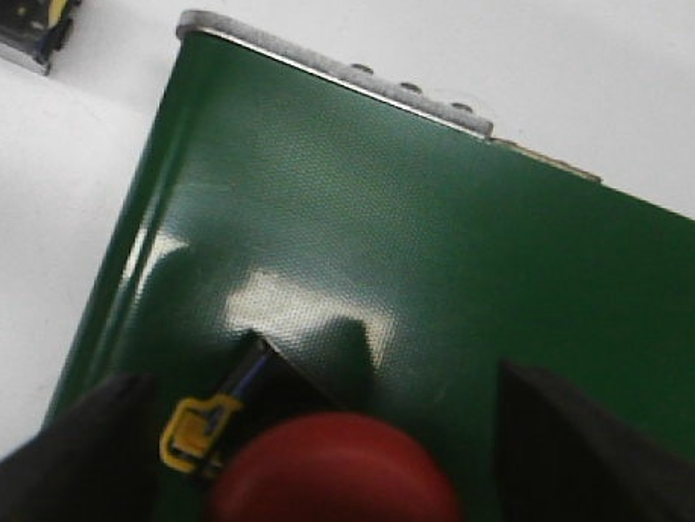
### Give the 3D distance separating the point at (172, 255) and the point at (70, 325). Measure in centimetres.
about 7.9 cm

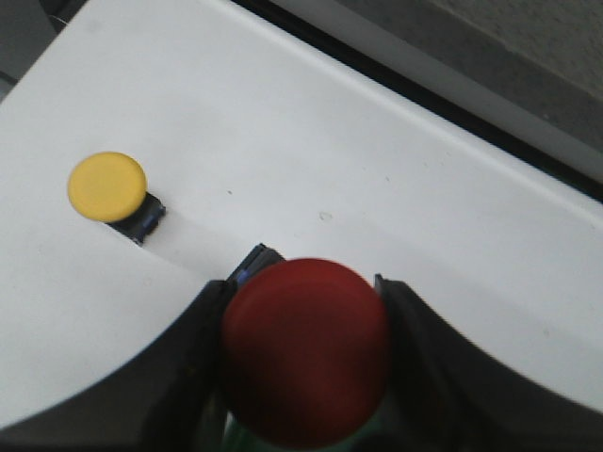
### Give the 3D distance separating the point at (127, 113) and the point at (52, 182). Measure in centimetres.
about 6.6 cm

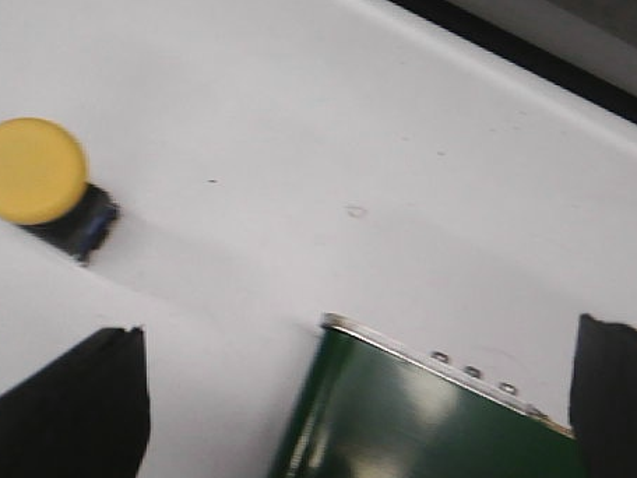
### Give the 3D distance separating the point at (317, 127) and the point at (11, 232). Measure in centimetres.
about 14.5 cm

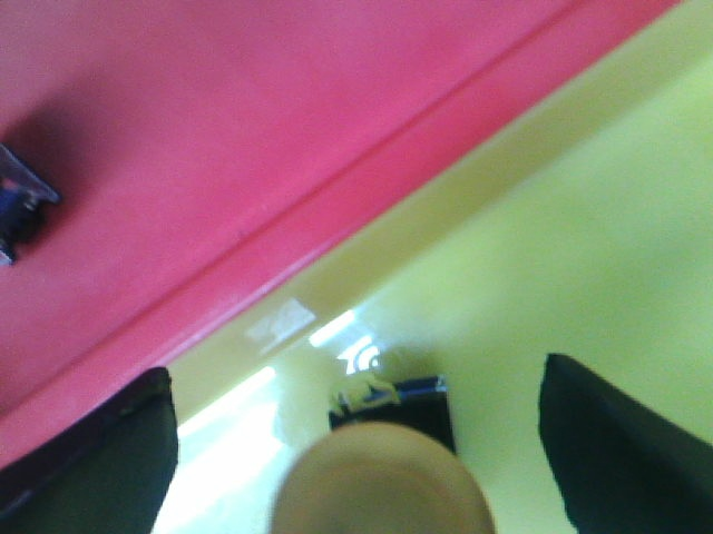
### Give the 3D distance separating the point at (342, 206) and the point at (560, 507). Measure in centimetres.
about 10.2 cm

